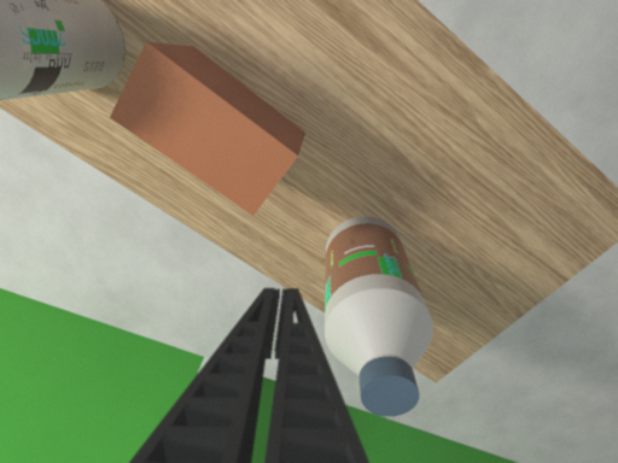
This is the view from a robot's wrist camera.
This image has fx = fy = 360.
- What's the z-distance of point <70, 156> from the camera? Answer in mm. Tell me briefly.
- The depth of point <70, 156> is 304 mm.
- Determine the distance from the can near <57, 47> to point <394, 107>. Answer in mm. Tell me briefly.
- A string stretched from the can near <57, 47> to point <394, 107> would measure 216 mm.
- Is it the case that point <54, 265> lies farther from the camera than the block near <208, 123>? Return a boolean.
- True
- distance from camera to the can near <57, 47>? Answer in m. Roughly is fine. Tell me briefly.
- The estimated depth of the can near <57, 47> from the camera is 0.20 m.
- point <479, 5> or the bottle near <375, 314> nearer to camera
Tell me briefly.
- Of point <479, 5> and the bottle near <375, 314>, the shallower in depth is the bottle near <375, 314>.
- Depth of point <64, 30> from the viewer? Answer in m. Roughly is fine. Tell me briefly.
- The distance from the camera to point <64, 30> is 0.20 m.
